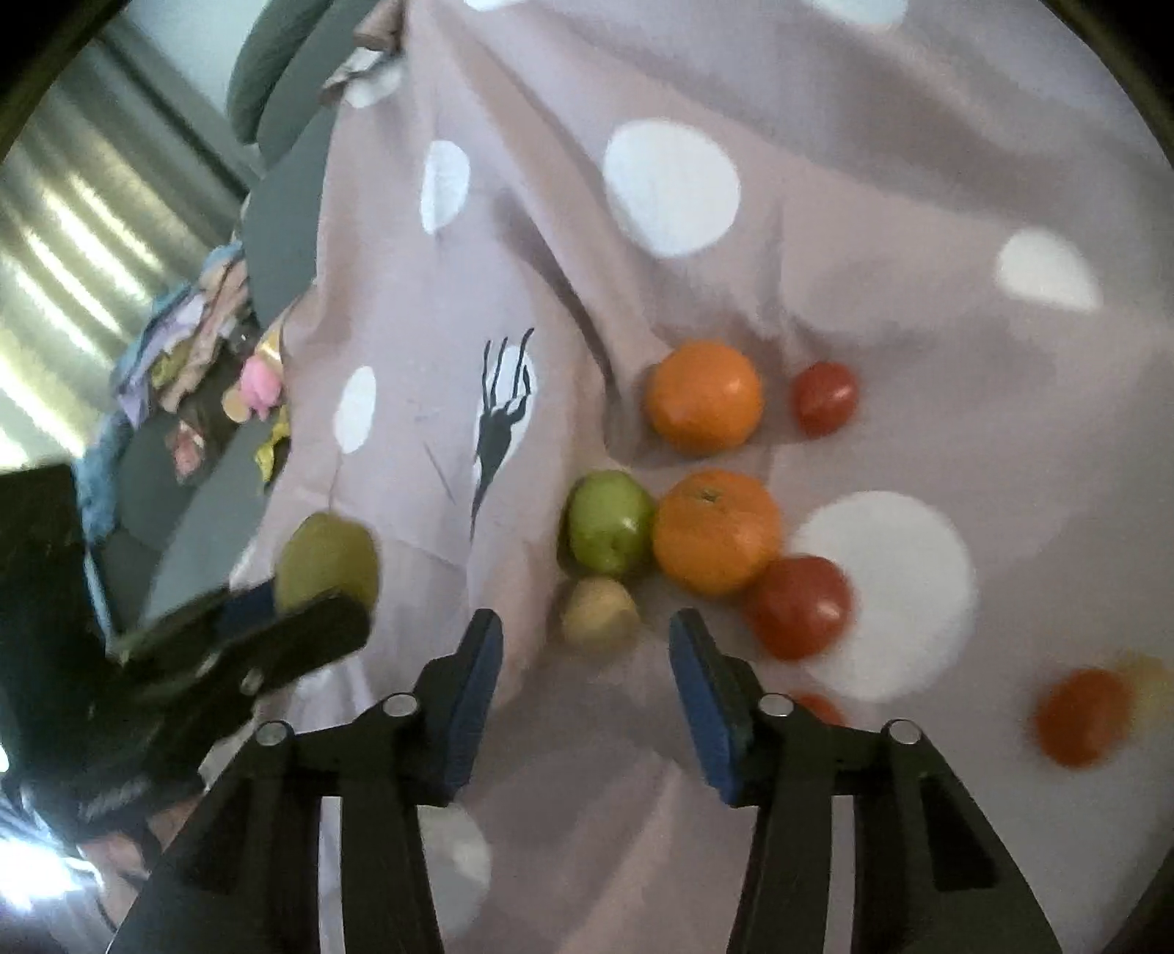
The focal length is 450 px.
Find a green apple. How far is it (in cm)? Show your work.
Location: (611, 522)
Edges: (604, 577), (610, 470)
Span in pixels = √((610 − 604)² + (577 − 470)²) = 107 px
Real span ≈ 3.8 cm
Depth = focal length × real span ÷ span in pixels = 450 × 3.8 ÷ 107 = 16.0 cm
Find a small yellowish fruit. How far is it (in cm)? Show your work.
Location: (600, 615)
Edges: (560, 613), (638, 613)
Span in pixels = 638 − 560 = 78 px
Real span ≈ 2.6 cm
Depth = focal length × real span ÷ span in pixels = 450 × 2.6 ÷ 78 = 15.0 cm
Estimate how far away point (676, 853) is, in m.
0.095
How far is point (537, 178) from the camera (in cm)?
17.6
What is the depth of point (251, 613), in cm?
12.0
